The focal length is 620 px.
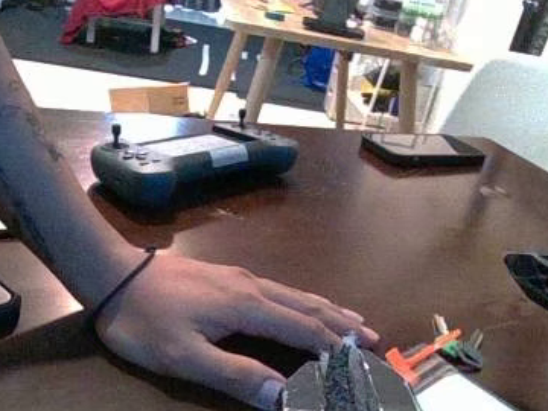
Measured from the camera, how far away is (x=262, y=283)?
0.36 meters

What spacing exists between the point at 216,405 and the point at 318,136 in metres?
0.58

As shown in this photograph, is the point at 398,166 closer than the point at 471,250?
No

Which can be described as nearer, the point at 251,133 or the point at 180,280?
the point at 180,280

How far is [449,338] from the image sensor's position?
1.335 feet

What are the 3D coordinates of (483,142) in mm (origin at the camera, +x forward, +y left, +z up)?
(1030, -342, 101)

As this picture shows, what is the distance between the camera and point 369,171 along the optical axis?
2.449ft

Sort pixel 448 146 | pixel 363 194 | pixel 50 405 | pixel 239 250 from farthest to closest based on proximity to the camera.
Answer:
pixel 448 146, pixel 363 194, pixel 239 250, pixel 50 405

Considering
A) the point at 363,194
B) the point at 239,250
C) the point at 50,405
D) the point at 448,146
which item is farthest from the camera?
the point at 448,146

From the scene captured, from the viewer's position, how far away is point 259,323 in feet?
1.10

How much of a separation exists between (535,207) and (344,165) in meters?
0.23

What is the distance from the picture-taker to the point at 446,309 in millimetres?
449

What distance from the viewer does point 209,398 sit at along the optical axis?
0.30 m

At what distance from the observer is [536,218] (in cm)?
70.7

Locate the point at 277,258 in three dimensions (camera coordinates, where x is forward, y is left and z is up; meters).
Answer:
(0.478, -0.004, -0.041)

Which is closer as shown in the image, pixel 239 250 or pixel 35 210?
pixel 35 210

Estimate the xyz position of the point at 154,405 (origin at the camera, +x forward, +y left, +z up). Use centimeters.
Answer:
(29.3, 5.9, -9.9)

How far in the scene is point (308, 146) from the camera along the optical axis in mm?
786

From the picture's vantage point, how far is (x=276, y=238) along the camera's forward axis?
510 mm

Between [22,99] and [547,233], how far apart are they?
557 millimetres

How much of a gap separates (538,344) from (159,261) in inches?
10.55

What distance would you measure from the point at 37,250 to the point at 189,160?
9.28 inches

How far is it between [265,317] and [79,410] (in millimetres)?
110
